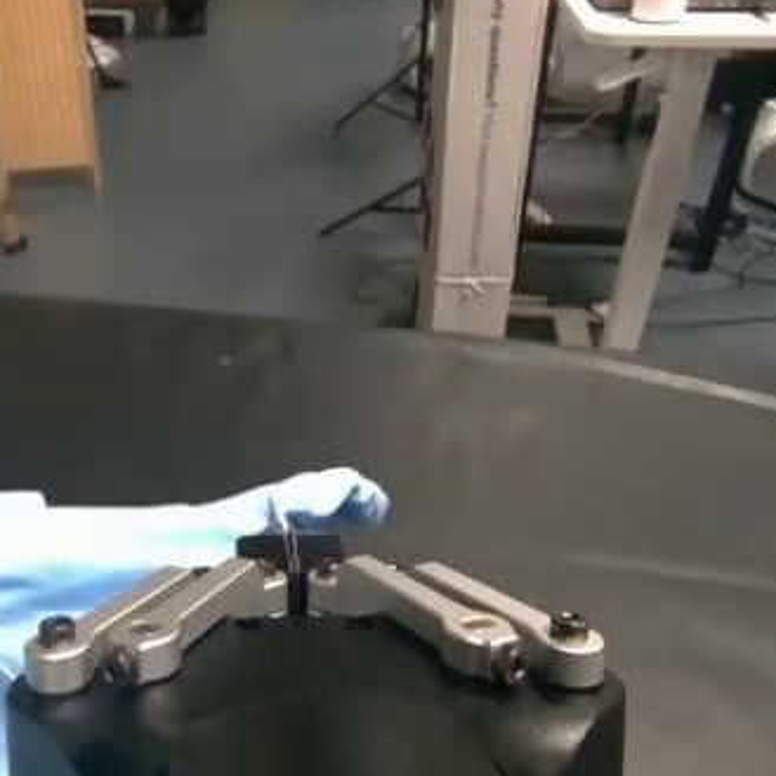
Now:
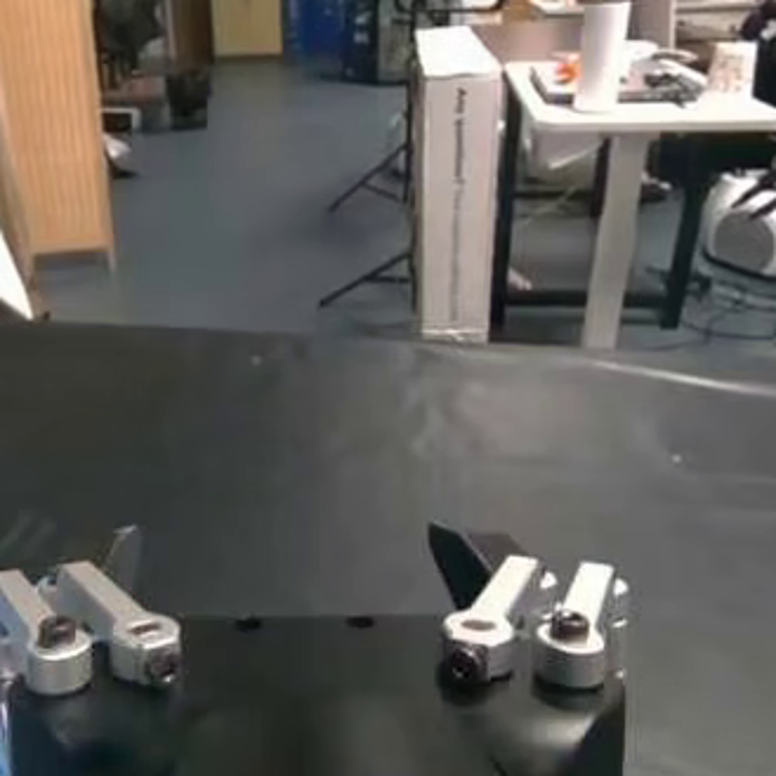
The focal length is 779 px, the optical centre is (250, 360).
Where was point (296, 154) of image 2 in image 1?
[299, 66]
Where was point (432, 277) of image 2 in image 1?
[452, 215]
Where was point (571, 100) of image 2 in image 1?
[629, 7]
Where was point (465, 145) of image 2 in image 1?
[501, 59]
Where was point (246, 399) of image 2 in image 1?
[206, 428]
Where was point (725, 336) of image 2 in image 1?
[759, 281]
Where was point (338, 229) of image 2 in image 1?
[342, 151]
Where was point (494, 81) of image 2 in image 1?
out of view
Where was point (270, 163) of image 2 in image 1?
[271, 76]
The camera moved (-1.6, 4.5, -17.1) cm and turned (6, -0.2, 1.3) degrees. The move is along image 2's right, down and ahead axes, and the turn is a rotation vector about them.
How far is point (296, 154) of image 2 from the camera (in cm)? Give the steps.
Match in image 1: (299, 66)
Lens distortion: small
Corrected for the turn = (299, 66) rotated by (-6, 0.2, -1.3) degrees = (295, 155)
Shift in x = 295 - 296 = -1 px, too small to triangulate
Depth by eye ~ 421.9 cm
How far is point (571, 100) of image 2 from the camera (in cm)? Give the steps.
Match in image 1: (629, 7)
Lens distortion: small
Corrected for the turn = (629, 7) rotated by (-6, 0.2, -1.3) degrees = (610, 93)
Shift in x = 610 - 571 = 39 px
Pixels from centre = 610 - 250 = 360 px
Depth = (focal length * move right - pixels from centre * move ahead) / shift = (779 * (-1.6) - 360 * (-17.1)) / 39 = (-1246.4 - (-6156)) / 39 = 4909.6 / 39 = 125.9 cm
